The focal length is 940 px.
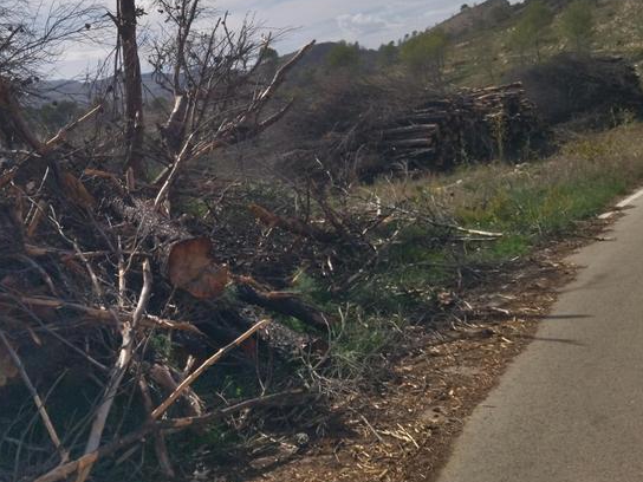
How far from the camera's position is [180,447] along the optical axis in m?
5.32

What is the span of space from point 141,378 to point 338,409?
1264 millimetres

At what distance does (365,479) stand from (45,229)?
2.94m

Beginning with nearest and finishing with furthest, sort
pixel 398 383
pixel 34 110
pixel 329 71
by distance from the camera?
pixel 398 383 < pixel 34 110 < pixel 329 71

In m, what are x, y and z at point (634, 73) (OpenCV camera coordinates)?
(9.10, -4.89, 28.31)

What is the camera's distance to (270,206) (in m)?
8.73

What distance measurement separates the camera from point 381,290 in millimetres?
7735

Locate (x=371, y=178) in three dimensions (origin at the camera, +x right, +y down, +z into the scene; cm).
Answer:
(92, -114, 1745)

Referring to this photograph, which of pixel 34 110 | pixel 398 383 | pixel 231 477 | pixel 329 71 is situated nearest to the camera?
pixel 231 477

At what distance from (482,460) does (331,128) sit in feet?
45.6

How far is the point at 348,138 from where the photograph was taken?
1512 cm

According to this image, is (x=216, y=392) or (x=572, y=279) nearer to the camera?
(x=216, y=392)

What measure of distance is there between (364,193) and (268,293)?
3360 mm

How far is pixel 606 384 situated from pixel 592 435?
2.58ft

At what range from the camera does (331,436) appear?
5480mm

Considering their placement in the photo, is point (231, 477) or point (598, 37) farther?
point (598, 37)

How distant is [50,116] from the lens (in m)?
8.72

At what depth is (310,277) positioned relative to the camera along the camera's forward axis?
8041 millimetres

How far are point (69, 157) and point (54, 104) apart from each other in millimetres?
1052

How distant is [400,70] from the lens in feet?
79.9

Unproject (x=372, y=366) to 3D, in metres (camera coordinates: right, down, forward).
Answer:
(0.34, 0.84, 6.33)

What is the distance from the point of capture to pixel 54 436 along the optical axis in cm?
460
